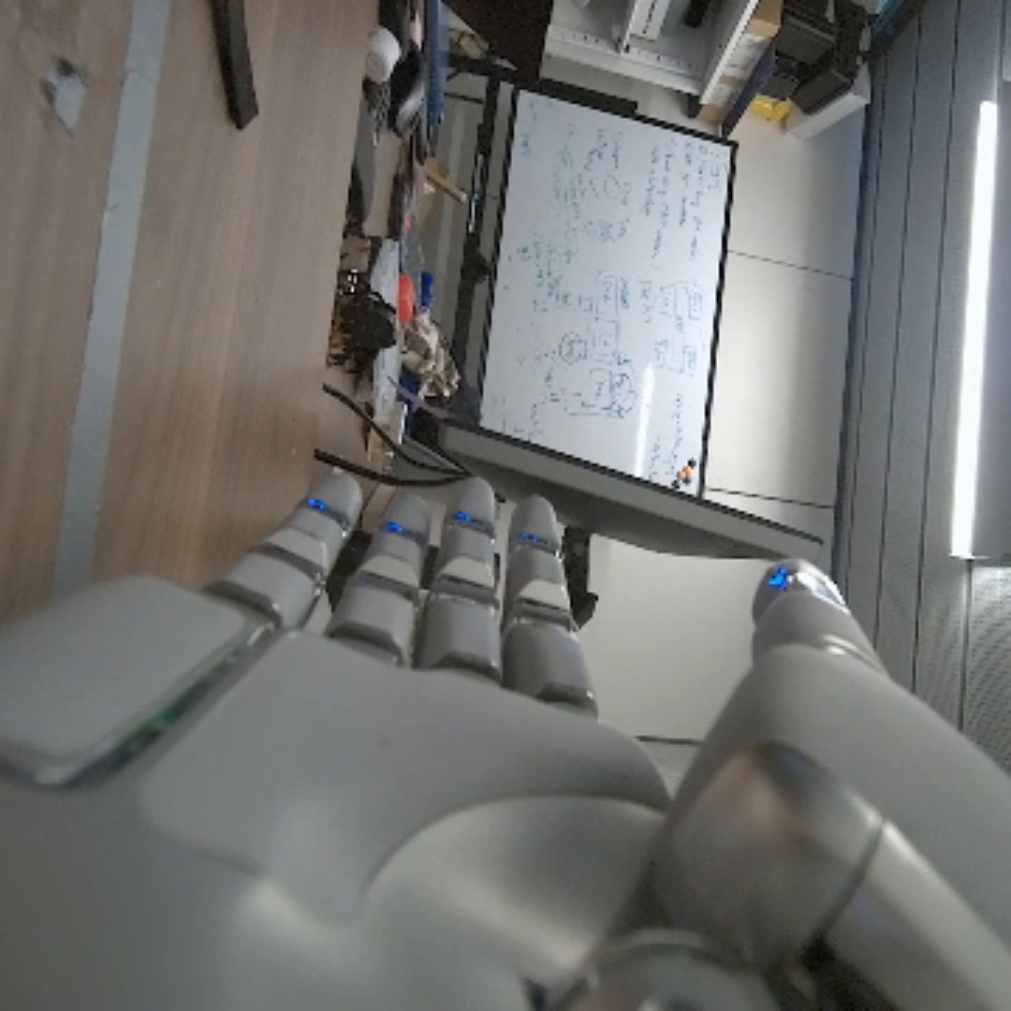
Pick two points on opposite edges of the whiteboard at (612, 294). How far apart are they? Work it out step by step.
Real size ≈ 74.5 cm
Edge pixels: (496, 282), (717, 305)
Apparent size = sqrt((717 - 496)^2 + (305 - 282)^2) = 222 px
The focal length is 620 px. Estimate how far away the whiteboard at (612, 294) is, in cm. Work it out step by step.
Distance = focal length * real size / apparent size = 620 * 74.5 / 222 = 208.1 cm
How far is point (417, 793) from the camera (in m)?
0.06
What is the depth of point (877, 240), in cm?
235.9
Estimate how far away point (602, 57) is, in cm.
214.9
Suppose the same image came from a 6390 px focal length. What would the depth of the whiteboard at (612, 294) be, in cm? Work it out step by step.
Distance = focal length * real size / apparent size = 6390 * 74.5 / 222 = 2144.4 cm
